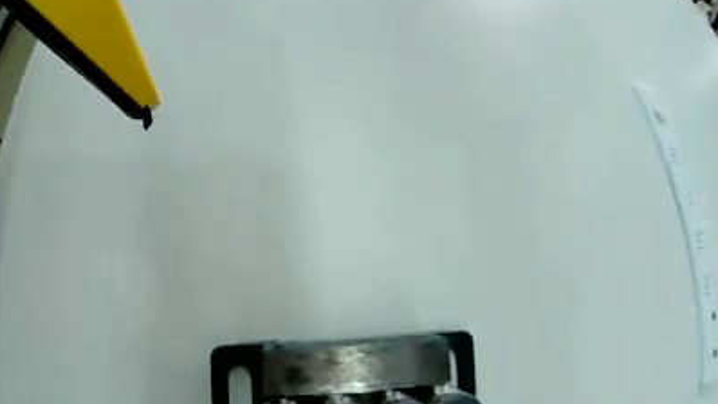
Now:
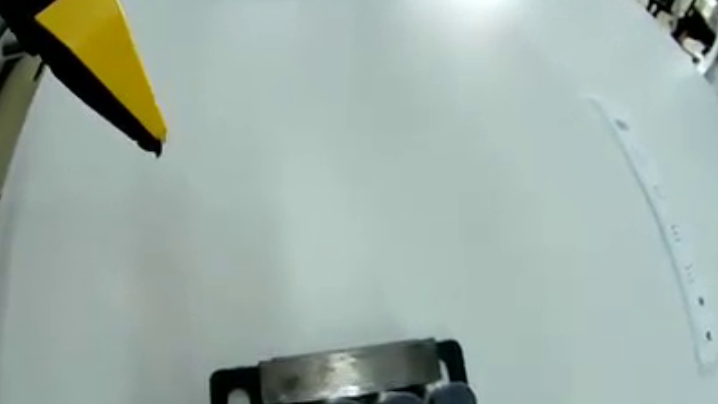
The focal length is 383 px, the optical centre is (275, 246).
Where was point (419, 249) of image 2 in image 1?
[441, 232]
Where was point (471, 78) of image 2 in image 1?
[509, 47]
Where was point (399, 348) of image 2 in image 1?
[410, 346]
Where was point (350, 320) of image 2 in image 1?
[362, 303]
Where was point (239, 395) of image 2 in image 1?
[240, 375]
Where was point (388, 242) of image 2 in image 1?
[409, 221]
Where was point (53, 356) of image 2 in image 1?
[53, 323]
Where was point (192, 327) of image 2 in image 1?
[196, 300]
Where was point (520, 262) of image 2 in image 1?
[542, 255]
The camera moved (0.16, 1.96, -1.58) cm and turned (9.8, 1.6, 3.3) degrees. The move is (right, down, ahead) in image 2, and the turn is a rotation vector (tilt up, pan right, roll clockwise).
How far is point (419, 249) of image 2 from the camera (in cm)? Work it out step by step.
In image 1: (441, 232)
Lens distortion: too large to triangulate
Depth by eye ≈ 21.9 cm
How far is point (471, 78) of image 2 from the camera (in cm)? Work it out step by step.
In image 1: (509, 47)
Lens distortion: too large to triangulate
Depth by eye ≈ 28.4 cm
